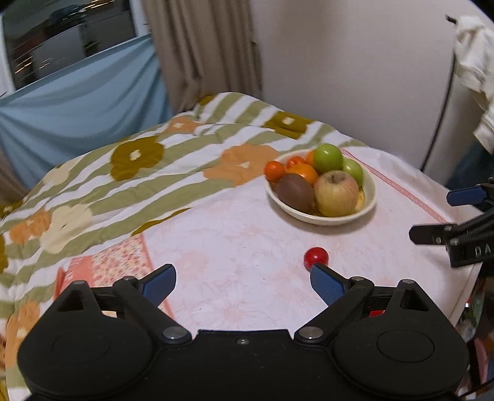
**Question:** what's the camera-frame offset from the kiwi at 294,191 to the green apple at 328,158 (left/right, up/down, forward/back)?
**Answer:** right: 6 cm, then up: 6 cm, then forward: 2 cm

**Question:** Compared with 9 cm, is the kiwi narrower? (yes/no)
**Answer:** yes

